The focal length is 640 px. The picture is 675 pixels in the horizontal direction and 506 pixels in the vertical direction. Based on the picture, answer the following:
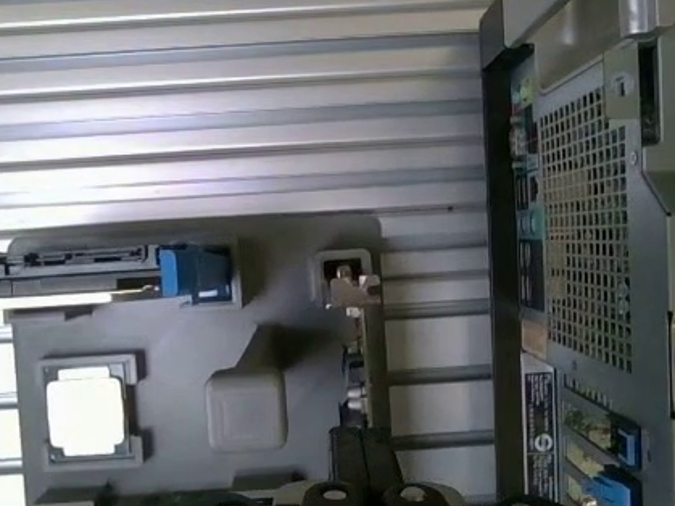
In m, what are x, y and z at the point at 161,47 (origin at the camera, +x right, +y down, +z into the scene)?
(-0.104, -0.121, 0.371)

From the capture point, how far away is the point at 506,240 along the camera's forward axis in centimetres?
35.9

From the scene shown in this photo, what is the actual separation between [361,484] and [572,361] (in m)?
0.19

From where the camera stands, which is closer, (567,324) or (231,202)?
(567,324)

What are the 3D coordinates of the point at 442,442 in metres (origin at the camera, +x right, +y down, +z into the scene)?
(0.063, 0.113, 0.383)

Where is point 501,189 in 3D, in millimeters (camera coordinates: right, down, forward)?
(91, -35, 358)

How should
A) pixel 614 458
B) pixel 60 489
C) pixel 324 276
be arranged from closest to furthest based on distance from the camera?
pixel 614 458
pixel 324 276
pixel 60 489

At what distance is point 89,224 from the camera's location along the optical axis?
370 mm

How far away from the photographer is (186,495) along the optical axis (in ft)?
1.19

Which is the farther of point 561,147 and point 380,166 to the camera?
point 380,166

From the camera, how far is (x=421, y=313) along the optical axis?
38.0 centimetres

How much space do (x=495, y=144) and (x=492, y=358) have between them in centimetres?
12.1

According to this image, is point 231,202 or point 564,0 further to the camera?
point 231,202

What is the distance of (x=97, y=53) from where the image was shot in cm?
36.9

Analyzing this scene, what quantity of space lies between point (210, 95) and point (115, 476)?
23.0 cm

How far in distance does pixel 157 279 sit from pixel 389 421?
203 mm

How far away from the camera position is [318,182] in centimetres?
37.6

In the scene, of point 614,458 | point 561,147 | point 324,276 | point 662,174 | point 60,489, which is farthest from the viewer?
point 60,489

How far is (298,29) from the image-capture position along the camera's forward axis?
373 mm

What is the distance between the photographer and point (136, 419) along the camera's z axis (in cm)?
36.6

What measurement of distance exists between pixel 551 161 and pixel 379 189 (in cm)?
10.6

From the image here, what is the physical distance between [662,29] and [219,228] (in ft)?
0.80

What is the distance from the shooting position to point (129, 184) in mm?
371
